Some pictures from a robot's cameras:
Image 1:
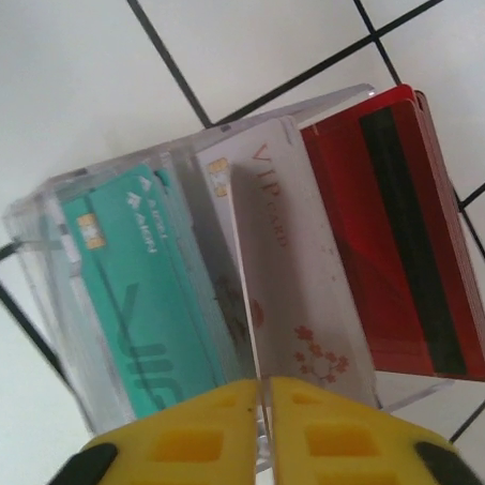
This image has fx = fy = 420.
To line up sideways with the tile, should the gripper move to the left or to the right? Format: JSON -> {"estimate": "right"}
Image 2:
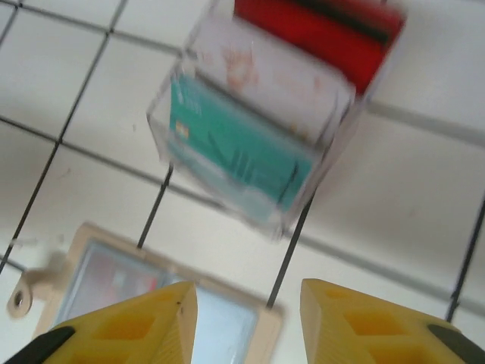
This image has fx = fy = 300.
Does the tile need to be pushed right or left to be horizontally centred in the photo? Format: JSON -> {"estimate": "right"}
